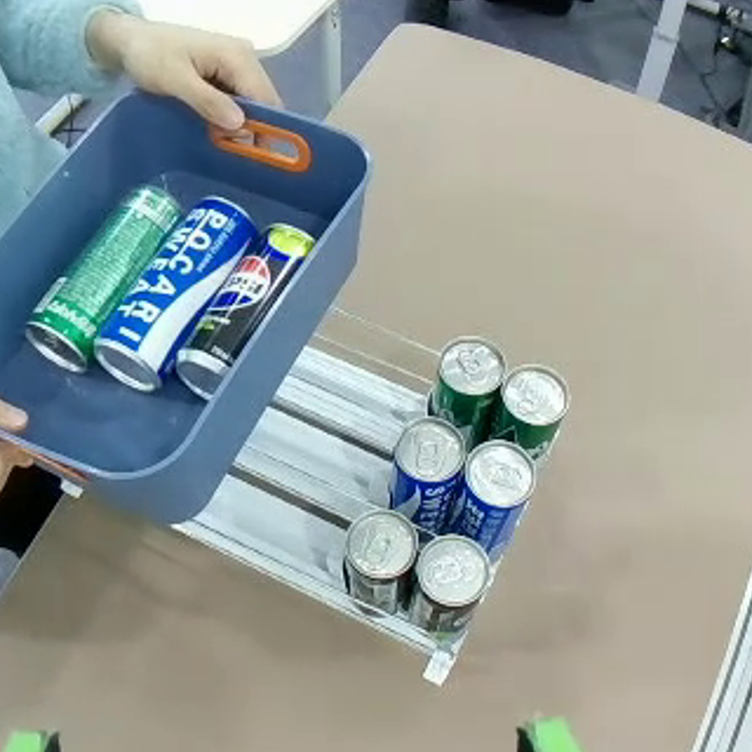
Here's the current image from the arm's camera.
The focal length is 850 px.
**If the arm must stay on the far side of the blue-and-white can @ column 501, row 471 from the dark can @ column 379, row 541, which side of the blue-and-white can @ column 501, row 471 should it be on, right or left?**
right

**After turning the printed photo 180 degrees, which side of the blue can @ column 139, row 341 is the blue-and-white can @ column 501, row 471 on, right or left?**
left

**If the blue can @ column 139, row 341 slid steadily leftward across the picture while the dark can @ column 379, row 541 stayed put, would their side-to-side gap shrink at first?**
no

